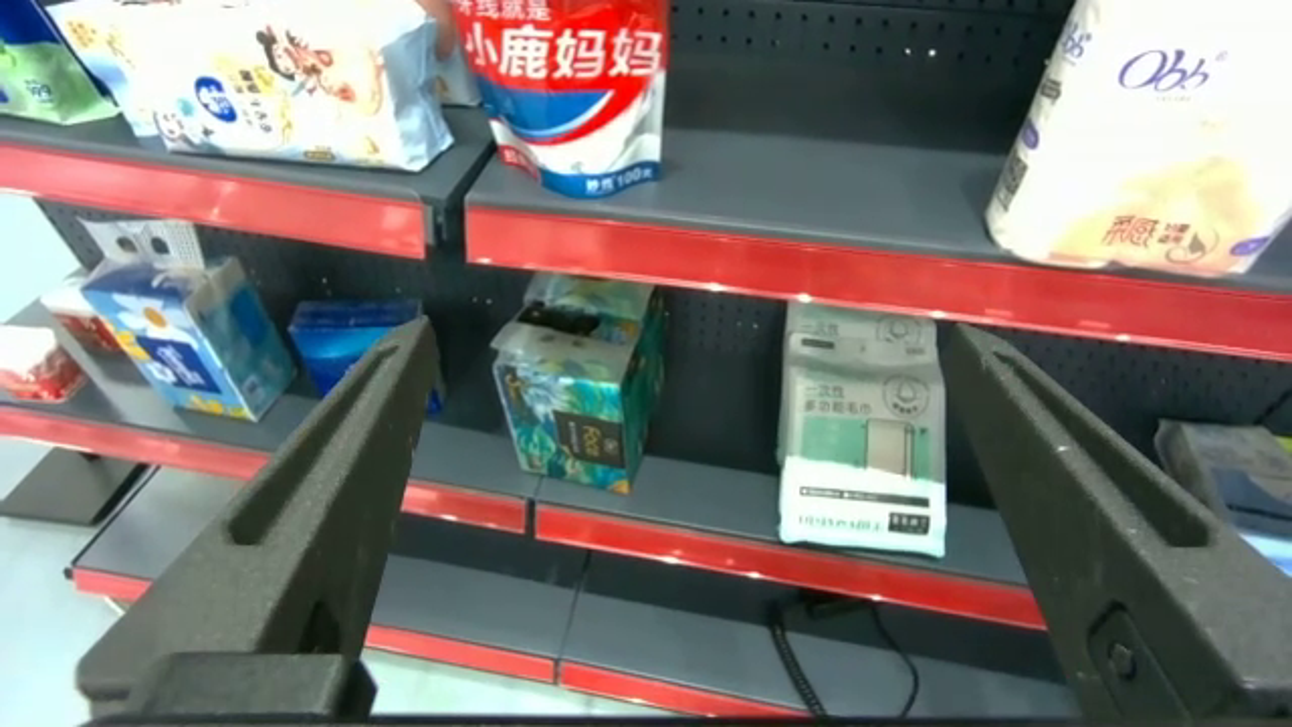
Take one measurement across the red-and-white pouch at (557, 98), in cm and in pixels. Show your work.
Actual span ≈ 12.7 cm
Edges: (481, 98), (665, 98)
Span in pixels = 665 - 481 = 184 px
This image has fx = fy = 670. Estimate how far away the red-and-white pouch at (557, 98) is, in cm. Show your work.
Depth = focal length × actual span / span in pixels = 670 × 12.7 / 184 = 46.2 cm
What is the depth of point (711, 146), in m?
0.528
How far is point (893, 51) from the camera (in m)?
0.609
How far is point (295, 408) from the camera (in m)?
0.813
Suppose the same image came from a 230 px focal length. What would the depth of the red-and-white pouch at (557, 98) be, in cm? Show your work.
Depth = focal length × actual span / span in pixels = 230 × 12.7 / 184 = 15.9 cm
